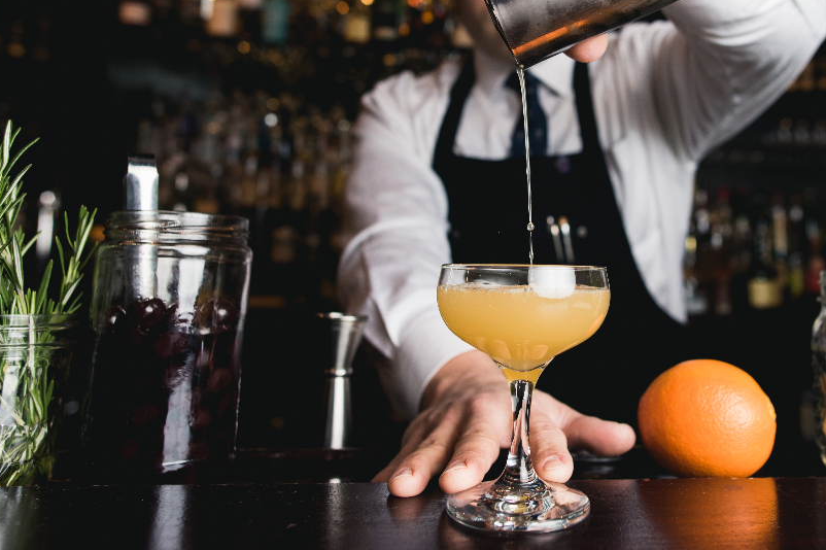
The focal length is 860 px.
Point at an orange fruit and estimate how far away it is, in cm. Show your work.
Pixel: (707, 420)
Endpoints: (638, 404), (773, 437)
Apparent size = √((773 - 638)² + (437 - 404)²) = 139 px
Physical size ≈ 8.2 cm
Depth = focal length · physical size / apparent size = 860 · 8.2 / 139 = 50.7 cm
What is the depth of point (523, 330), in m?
0.470
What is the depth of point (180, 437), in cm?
48.5
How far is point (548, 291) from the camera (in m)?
0.462
